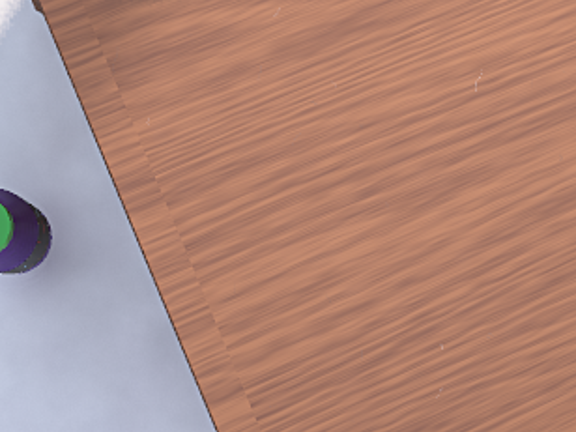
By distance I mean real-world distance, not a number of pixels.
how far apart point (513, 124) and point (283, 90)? 5.9 centimetres
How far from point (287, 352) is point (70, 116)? 42.8 centimetres
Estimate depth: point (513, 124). 24.5 centimetres
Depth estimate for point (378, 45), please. 24.2 centimetres
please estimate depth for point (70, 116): 62.5 centimetres
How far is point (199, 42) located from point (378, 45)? 4.5 centimetres
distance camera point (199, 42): 23.5 centimetres
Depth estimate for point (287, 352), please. 23.3 centimetres
